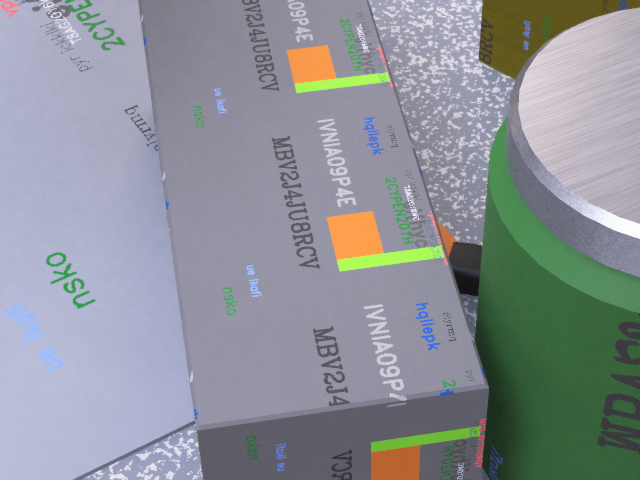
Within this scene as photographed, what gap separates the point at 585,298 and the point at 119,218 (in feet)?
0.65

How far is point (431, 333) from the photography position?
1.155ft

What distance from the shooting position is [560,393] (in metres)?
0.35

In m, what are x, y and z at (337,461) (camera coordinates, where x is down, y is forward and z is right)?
(0.052, 0.352, 0.004)

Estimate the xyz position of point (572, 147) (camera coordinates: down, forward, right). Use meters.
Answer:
(-0.020, 0.326, 0.055)

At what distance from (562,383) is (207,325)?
84 millimetres

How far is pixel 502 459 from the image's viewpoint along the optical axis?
1.275 feet

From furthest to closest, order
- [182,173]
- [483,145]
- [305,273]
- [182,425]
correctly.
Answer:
[483,145] → [182,425] → [182,173] → [305,273]

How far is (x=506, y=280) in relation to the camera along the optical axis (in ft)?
1.14

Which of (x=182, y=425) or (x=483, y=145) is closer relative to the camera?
(x=182, y=425)

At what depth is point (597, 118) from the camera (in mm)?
332

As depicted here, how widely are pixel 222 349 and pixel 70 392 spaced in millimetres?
96

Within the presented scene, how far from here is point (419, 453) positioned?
1.165ft

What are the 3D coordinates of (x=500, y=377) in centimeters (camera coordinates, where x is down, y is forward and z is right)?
(3.4, 37.0, 4.4)

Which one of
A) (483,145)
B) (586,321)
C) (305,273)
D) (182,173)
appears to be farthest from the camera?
(483,145)

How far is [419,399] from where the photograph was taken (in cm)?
34.0

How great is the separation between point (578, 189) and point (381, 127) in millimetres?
95

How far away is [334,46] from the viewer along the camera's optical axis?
42.6 cm

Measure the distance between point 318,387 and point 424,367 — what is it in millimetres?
25

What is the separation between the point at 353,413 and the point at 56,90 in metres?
0.23

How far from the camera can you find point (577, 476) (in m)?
0.37

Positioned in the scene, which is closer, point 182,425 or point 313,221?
point 313,221
